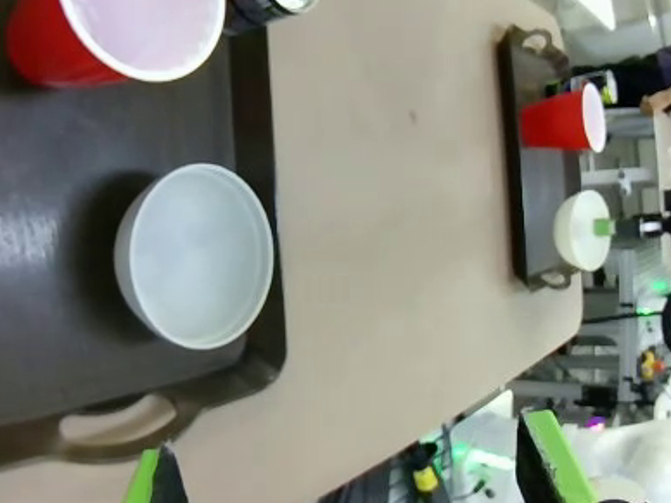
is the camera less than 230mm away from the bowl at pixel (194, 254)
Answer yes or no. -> no
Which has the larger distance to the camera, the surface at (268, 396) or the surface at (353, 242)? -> the surface at (353, 242)
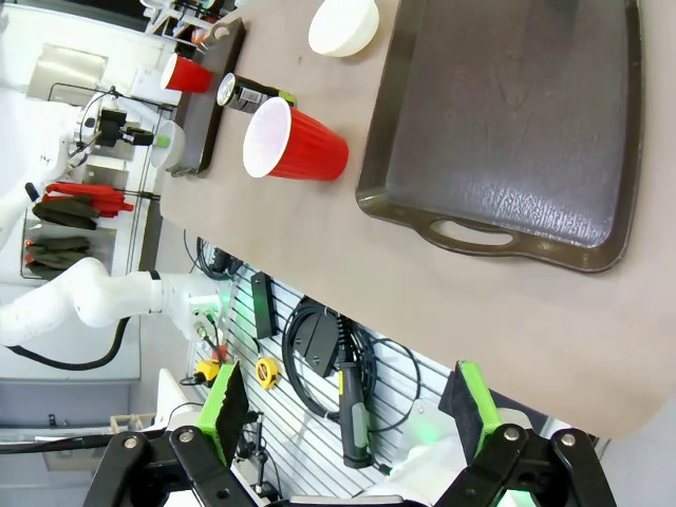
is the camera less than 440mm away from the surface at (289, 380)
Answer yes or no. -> no
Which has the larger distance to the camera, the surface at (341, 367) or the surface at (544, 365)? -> the surface at (341, 367)
